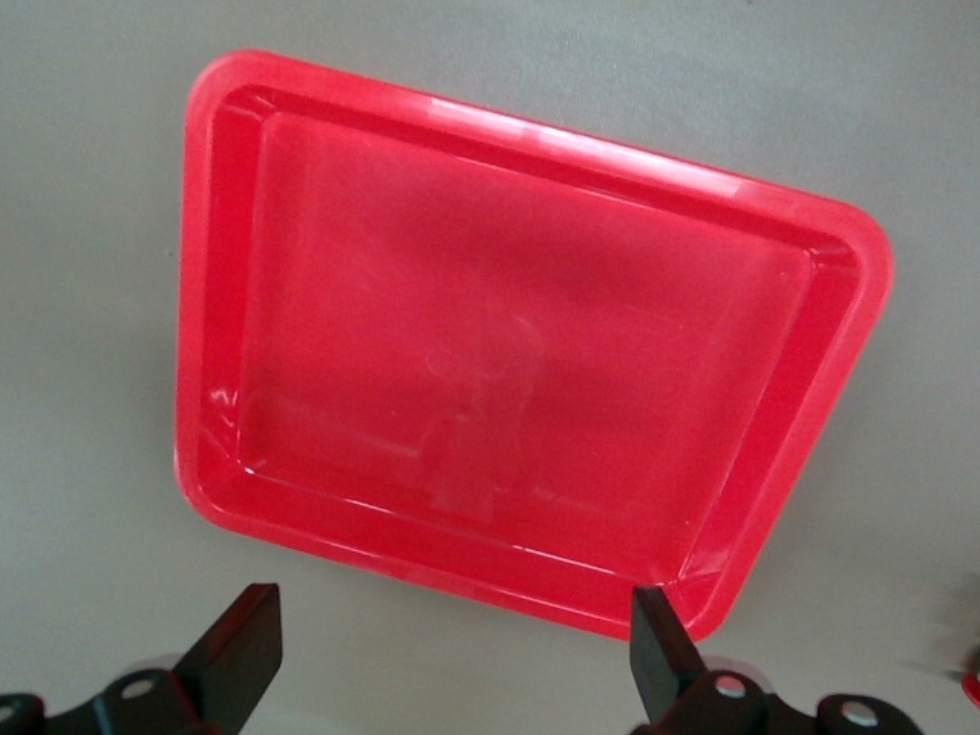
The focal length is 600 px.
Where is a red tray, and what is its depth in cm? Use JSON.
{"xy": [506, 360], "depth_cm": 32.9}
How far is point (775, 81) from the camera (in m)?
0.27
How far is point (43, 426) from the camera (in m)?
0.38
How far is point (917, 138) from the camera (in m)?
0.27
